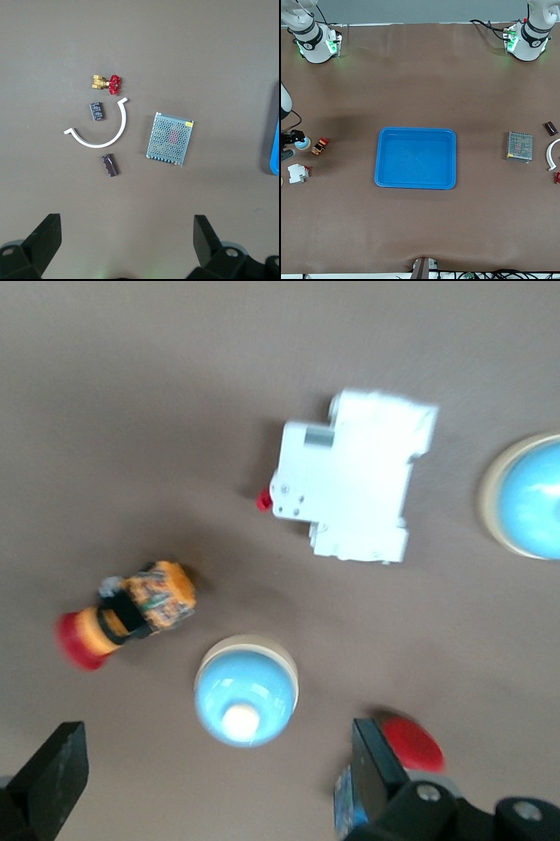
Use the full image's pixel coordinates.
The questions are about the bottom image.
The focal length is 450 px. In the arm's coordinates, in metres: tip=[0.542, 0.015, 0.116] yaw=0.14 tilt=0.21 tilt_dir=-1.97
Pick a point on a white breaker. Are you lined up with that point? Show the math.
White breaker: pixel (354, 477)
Where the gripper would land: (249, 605)
Offset right in the image ~ 0.054 m
Offset up in the image ~ 0.080 m
Image right, in the arm's axes = (cos(yaw), sin(yaw)) = (cos(0.14), sin(0.14)) = (0.990, 0.140)
Image up, in the arm's axes = (-sin(yaw), cos(yaw)) = (-0.140, 0.990)
Move = offset right * image right + offset up * image up = 0.054 * (0.990, 0.140) + 0.080 * (-0.140, 0.990) = (0.042, 0.087) m
New position = tip + move = (0.542, 0.015) + (0.042, 0.087) = (0.584, 0.102) m
Distance to move = sqrt(0.042**2 + 0.087**2) = 0.097 m
Lined up (within 0.02 m)? 0.097 >= 0.02, so no
